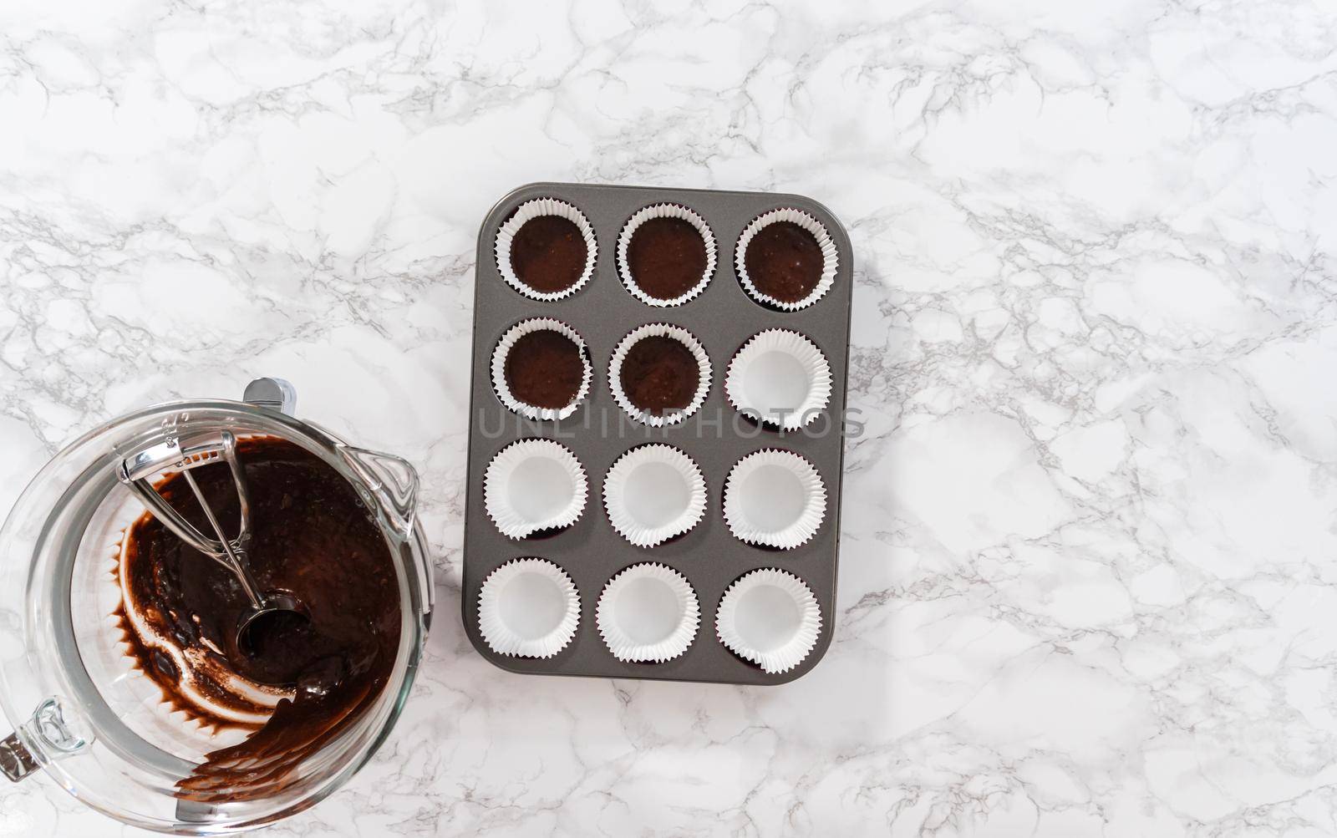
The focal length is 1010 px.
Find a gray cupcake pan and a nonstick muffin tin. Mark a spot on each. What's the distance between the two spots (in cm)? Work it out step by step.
Gray cupcake pan: at (622, 432), depth ≈ 70.8 cm
Nonstick muffin tin: at (682, 448), depth ≈ 70.9 cm
Gap across the image ≈ 4.3 cm
Depth gap = 70.9 - 70.8 = 0.1 cm
Total distance = √(gap across the image² + depth gap²) = √(4.3² + 0.1²) = 4.3 cm
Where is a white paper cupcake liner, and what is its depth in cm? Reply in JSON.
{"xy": [769, 619], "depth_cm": 73.6}
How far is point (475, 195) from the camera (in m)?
0.744
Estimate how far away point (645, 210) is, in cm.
71.8
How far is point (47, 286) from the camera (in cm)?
74.3
